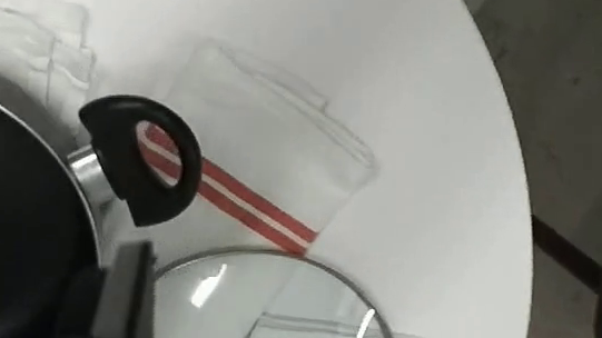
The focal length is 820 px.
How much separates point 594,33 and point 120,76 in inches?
48.01

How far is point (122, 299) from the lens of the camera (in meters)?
0.130

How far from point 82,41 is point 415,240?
28.7cm

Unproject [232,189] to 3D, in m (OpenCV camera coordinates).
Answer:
(-0.051, 0.015, 0.591)

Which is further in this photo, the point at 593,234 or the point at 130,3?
the point at 593,234

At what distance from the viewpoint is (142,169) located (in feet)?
1.519

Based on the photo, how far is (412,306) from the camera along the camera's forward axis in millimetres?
647

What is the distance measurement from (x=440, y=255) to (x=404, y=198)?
5.6 cm

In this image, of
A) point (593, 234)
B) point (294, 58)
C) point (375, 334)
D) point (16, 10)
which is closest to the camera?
point (16, 10)

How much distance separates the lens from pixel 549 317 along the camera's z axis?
1797 millimetres

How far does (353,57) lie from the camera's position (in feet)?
1.908

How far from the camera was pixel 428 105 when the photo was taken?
603 mm

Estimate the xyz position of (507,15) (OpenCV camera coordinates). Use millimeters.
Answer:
(369, -277, 1520)

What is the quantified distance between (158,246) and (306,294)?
120mm

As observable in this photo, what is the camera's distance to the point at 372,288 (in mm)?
636

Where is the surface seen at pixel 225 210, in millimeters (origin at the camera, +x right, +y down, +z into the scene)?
(-56, 31, 595)

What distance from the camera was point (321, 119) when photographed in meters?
0.590

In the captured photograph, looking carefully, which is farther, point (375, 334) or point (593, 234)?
point (593, 234)

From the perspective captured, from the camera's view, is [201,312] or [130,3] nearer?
[130,3]

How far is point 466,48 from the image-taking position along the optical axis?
597 mm

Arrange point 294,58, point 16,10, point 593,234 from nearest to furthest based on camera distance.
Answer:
1. point 16,10
2. point 294,58
3. point 593,234

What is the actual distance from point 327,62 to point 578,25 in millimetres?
1103

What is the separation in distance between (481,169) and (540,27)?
995 mm
